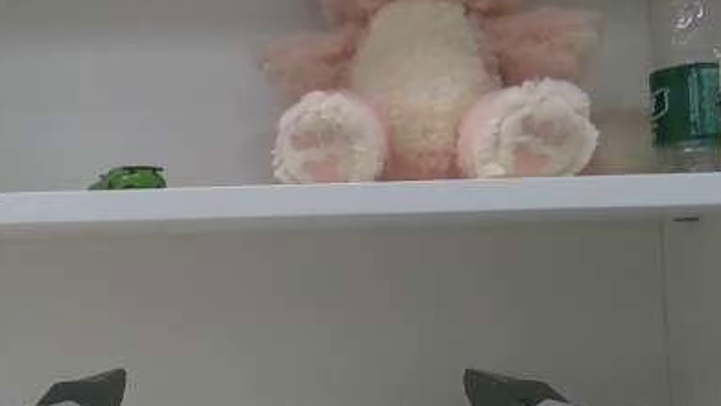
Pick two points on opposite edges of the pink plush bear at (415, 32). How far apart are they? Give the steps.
Physical size ≈ 22.0 cm
Edge pixels: (293, 37), (597, 27)
Size in pixels = √((597 − 293)² + (37 − 27)²) = 304 px
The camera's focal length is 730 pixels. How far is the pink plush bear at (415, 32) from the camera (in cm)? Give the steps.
Distance from the camera = focal length × physical size / size in pixels = 730 × 22.0 / 304 = 52.8 cm
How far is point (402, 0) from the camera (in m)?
0.547
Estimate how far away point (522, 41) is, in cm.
52.6
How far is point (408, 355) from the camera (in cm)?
64.0
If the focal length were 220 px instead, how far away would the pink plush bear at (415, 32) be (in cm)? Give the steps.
Distance from the camera = focal length × physical size / size in pixels = 220 × 22.0 / 304 = 15.9 cm
